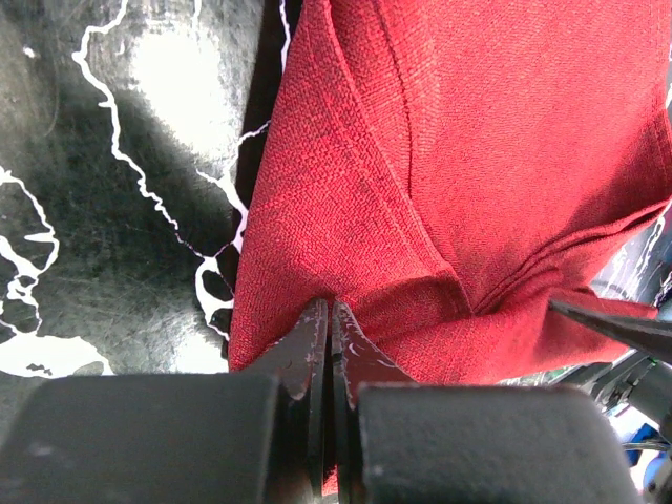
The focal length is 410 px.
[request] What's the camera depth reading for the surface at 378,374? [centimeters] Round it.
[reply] approx. 8 centimetres
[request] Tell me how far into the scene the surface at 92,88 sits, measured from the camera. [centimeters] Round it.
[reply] approx. 9 centimetres
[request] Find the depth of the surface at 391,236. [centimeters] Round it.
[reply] approx. 13 centimetres
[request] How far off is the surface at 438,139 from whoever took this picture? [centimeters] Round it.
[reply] approx. 15 centimetres
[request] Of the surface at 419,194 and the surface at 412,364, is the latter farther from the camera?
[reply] nope
